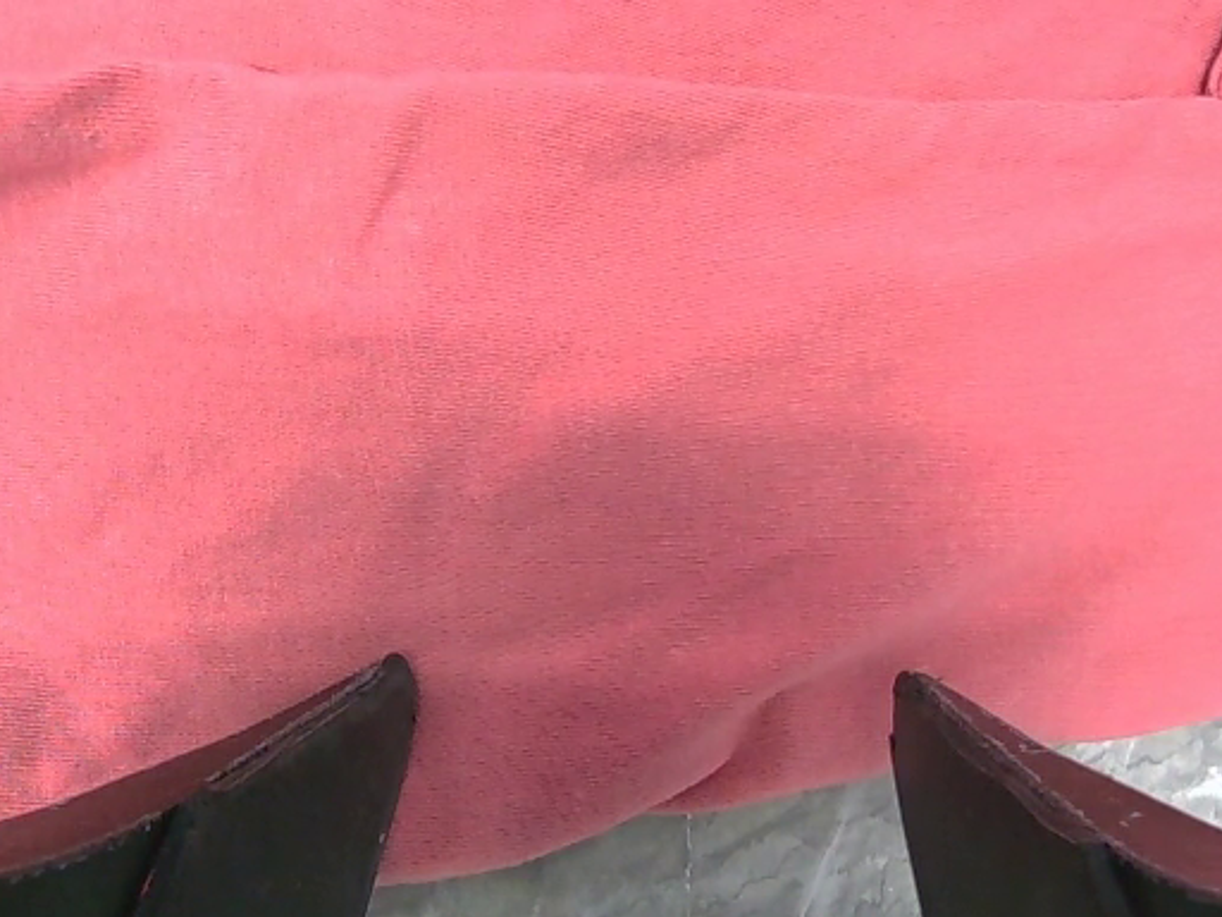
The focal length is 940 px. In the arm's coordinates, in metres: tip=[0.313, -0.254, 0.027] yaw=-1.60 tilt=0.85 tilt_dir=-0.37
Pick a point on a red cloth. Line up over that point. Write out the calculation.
Red cloth: at (667, 368)
Where the gripper would land: (611, 669)
Gap right in the picture ≈ 0.009 m
Gap up in the picture ≈ 0.053 m
Picture right, in the arm's axes = (cos(yaw), sin(yaw)) = (cos(-1.60), sin(-1.60)) = (-0.029, -1.000)
Picture up, in the arm's axes = (-sin(yaw), cos(yaw)) = (1.000, -0.029)
Move = gap right * picture right + gap up * picture up = 0.009 * (-0.029, -1.000) + 0.053 * (1.000, -0.029) = (0.053, -0.011) m
Goal = tip + move = (0.313, -0.254) + (0.053, -0.011) = (0.366, -0.265) m
Distance to move = sqrt(0.053^2 + (-0.011)^2) = 0.054 m
Lined up before moving (within 0.02 m)? 0.054 >= 0.02, so no
